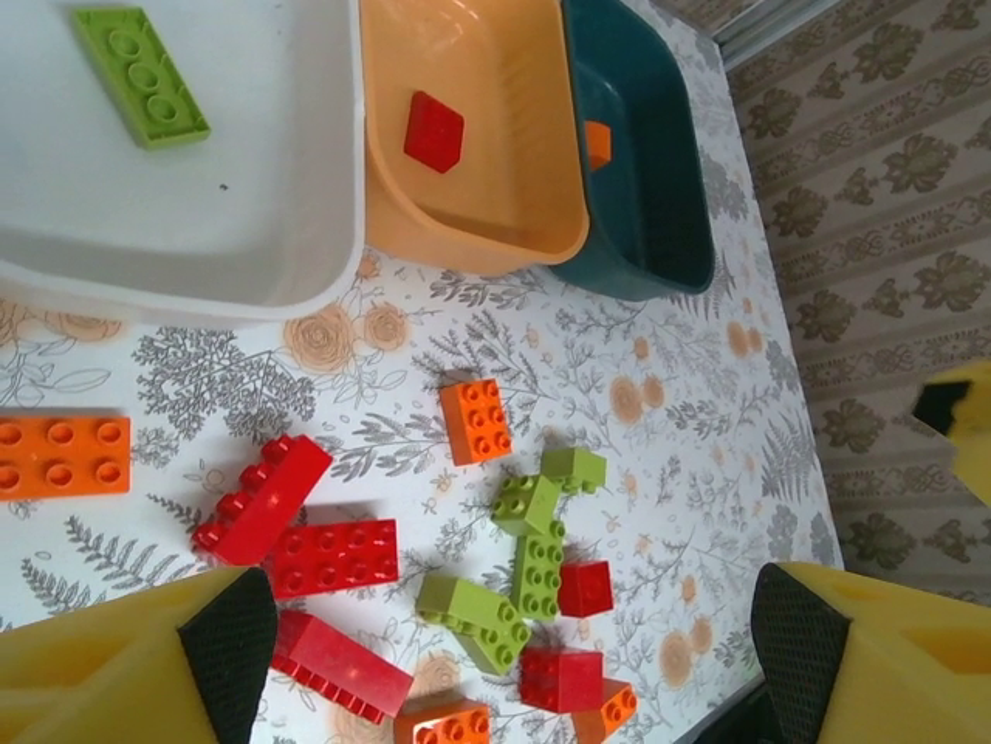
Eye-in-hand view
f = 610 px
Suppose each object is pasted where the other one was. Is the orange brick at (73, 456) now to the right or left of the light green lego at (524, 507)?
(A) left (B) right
B

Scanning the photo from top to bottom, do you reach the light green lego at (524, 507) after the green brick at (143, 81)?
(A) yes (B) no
A

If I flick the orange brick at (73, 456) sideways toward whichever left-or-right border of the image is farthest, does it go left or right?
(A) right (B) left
A

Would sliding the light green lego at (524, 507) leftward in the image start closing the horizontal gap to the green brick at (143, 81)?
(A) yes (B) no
A

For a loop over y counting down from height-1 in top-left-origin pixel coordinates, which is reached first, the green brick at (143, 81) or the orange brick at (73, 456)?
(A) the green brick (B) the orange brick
B

